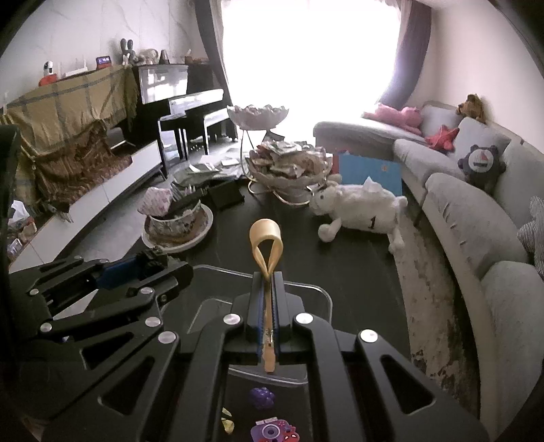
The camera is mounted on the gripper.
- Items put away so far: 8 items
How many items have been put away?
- So far, 8 items have been put away.
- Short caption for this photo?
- Robot gripper in a cluttered living room
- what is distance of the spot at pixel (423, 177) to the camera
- 1001 millimeters
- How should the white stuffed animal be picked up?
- Grip it gently around its soft body.
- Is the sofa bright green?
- No, it's grey.
